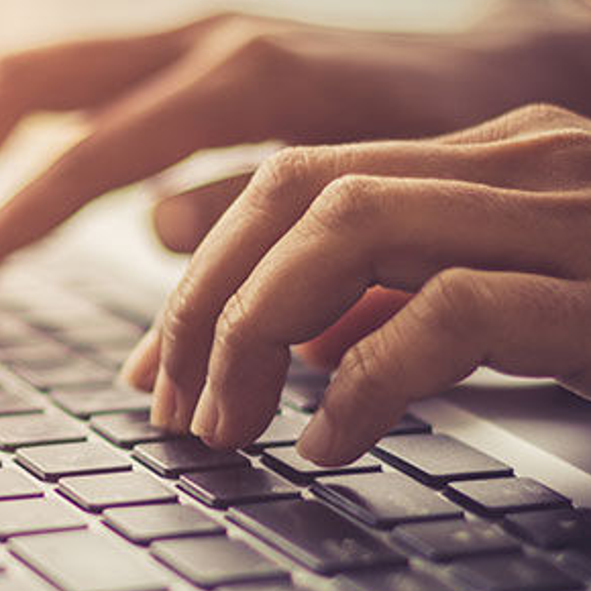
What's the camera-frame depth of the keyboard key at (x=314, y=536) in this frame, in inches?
Looks like 15in.

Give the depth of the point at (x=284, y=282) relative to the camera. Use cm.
41cm, roughly.

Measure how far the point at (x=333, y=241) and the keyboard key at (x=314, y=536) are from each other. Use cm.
About 6cm, straight-line.

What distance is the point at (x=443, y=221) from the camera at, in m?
0.40m, roughly.

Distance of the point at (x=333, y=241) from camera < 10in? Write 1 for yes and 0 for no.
0

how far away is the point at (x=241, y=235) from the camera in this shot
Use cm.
It's 43cm away.

